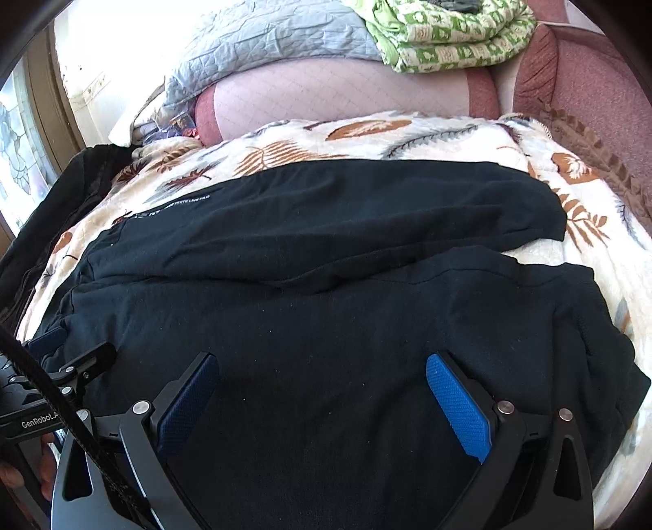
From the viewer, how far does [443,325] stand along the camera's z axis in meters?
0.111

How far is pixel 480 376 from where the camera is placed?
0.089 m

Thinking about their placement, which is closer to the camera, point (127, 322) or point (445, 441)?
point (445, 441)

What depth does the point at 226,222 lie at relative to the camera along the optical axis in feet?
0.577

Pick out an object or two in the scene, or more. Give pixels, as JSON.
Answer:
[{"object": "window", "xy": [20, 135]}]

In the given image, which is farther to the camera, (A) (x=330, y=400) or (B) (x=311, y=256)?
(B) (x=311, y=256)

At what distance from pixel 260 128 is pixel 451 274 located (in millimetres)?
552

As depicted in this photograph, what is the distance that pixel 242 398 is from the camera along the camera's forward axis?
107 millimetres

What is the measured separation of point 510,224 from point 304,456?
184 mm

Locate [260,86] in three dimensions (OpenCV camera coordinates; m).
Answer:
(-0.146, -0.457, 0.445)

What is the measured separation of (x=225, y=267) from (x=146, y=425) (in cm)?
10.7

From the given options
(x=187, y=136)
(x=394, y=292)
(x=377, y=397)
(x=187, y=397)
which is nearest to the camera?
(x=187, y=397)

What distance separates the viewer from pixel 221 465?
8.4 centimetres

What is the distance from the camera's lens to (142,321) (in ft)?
0.475

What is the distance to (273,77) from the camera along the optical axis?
43.3 centimetres

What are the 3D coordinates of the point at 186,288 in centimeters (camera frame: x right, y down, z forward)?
(-9.3, 0.5, 15.4)

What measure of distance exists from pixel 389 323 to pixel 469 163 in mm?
177

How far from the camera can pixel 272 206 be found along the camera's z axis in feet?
0.634
